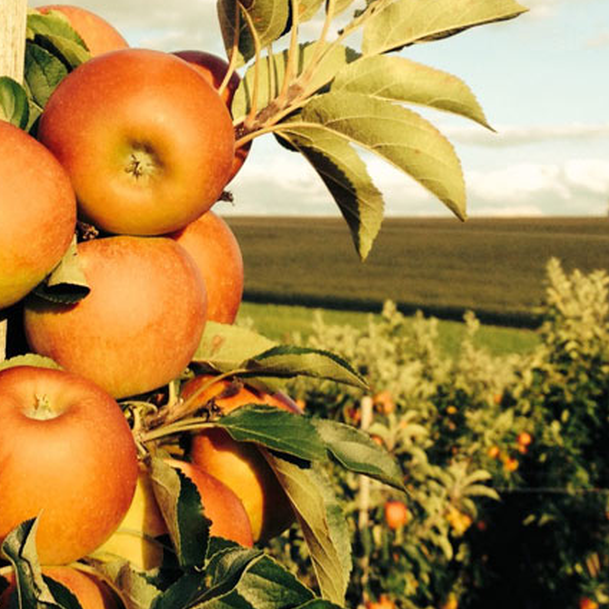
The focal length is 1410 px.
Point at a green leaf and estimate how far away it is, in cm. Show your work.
Location: (389, 139)
Edge pixels: (310, 101), (463, 178)
Span in the image = sqrt((463 - 310)^2 + (178 - 101)^2) = 171 px
True span ≈ 7.0 cm
Depth = focal length * true span / span in the image = 1410 * 7.0 / 171 = 57.7 cm
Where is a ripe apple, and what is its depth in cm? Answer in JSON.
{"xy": [36, 462], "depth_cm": 48.9}
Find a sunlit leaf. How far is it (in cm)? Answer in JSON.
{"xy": [434, 16], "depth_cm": 59.5}
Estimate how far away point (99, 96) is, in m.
0.525
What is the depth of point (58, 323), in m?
0.533
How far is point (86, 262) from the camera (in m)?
0.535
